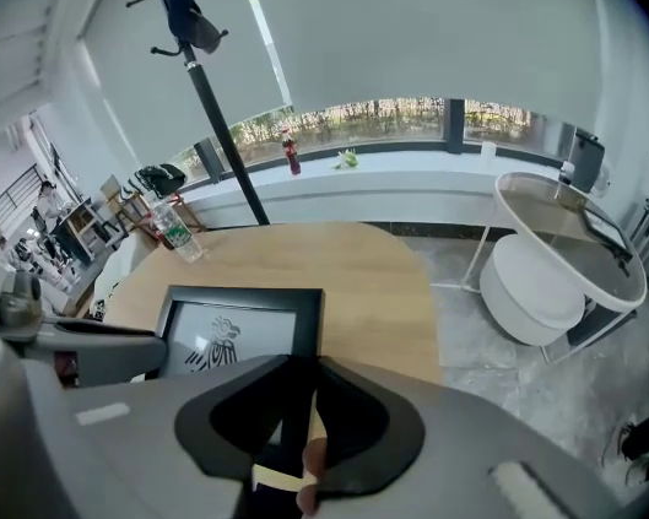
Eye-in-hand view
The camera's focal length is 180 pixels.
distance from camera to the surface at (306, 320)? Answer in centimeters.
11.4
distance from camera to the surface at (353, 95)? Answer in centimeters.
70.7
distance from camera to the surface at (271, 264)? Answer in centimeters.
38.8
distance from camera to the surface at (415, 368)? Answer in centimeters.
20.5
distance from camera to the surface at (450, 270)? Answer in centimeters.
82.3
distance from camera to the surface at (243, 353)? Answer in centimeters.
11.4
